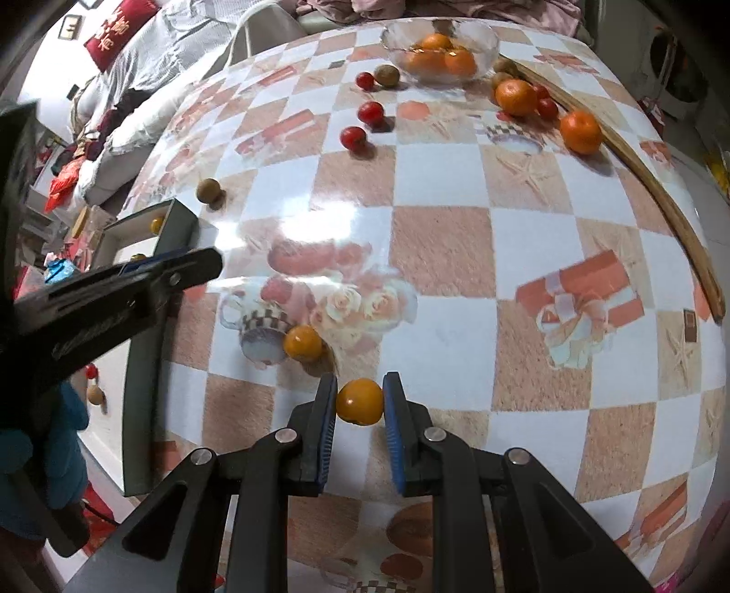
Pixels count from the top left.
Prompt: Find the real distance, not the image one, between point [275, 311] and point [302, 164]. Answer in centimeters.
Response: About 13.2 centimeters.

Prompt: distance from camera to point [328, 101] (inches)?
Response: About 9.4 inches.

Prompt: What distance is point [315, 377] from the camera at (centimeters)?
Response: About 16.9 centimeters.

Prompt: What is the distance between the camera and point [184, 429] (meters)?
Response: About 0.188 meters.

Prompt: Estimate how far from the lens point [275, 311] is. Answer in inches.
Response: About 7.4 inches.

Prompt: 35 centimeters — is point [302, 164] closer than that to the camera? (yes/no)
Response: Yes.

